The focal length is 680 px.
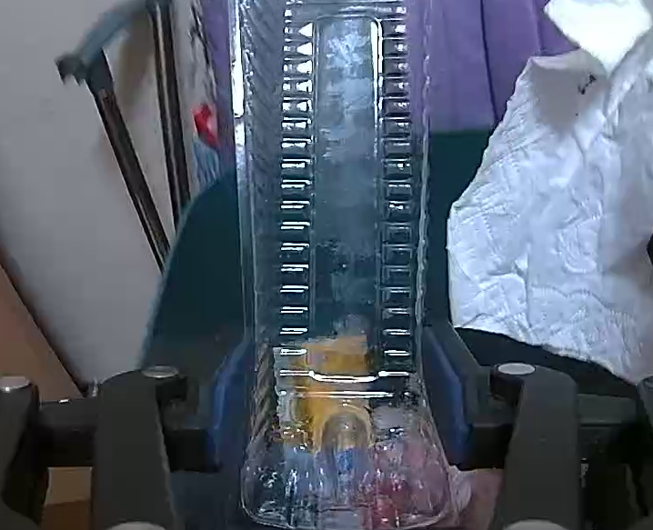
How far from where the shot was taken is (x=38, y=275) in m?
0.761

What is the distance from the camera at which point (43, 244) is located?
727mm

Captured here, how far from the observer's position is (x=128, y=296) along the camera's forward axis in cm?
78.7

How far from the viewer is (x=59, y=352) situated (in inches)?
33.91

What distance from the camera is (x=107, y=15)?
501 millimetres

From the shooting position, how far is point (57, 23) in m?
0.547

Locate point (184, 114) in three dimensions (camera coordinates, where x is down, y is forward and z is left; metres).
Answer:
(-0.129, 0.571, 0.124)

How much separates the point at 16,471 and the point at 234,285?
0.282 metres

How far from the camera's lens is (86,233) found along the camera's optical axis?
717mm

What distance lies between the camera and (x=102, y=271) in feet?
2.486

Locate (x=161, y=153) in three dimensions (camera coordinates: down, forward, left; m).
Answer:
(-0.100, 0.606, 0.152)

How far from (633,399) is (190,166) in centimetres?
54.2
